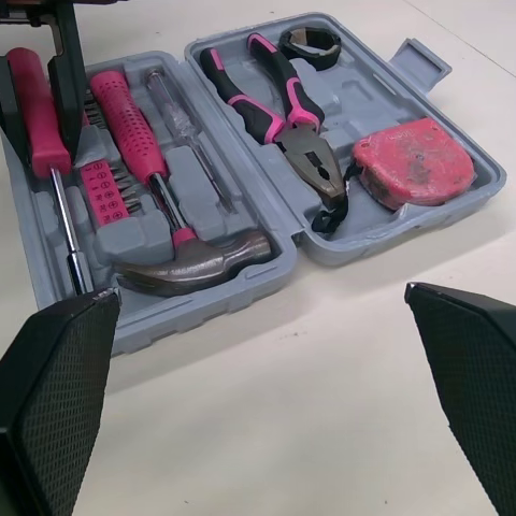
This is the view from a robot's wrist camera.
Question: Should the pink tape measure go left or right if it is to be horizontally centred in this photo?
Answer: Left.

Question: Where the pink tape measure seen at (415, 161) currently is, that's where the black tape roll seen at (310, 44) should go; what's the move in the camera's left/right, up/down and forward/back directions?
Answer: Right 40 mm, then down 111 mm, then back 93 mm.

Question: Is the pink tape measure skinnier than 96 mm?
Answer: Yes.

